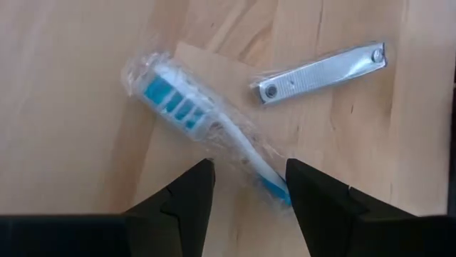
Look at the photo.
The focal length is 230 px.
The 3D distance between the nail clipper at (321, 70) and the wrapped toothbrush at (206, 120) comes to 67 millimeters.
The distance between the lens and the nail clipper at (321, 70) is 120 millimeters.
The nail clipper at (321, 70) is roughly 14 millimeters across.
Measured from the camera, the wrapped toothbrush at (206, 120) is 101 millimeters away.
